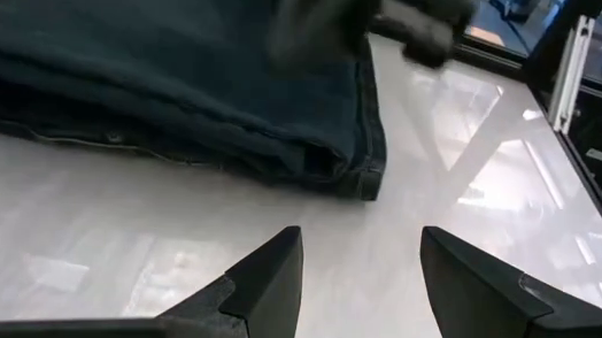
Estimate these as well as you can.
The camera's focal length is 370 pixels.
- How far are you from the black cloth at pixel column 110, row 58? Measure from the fingertips.
- Approximately 0.184 metres.
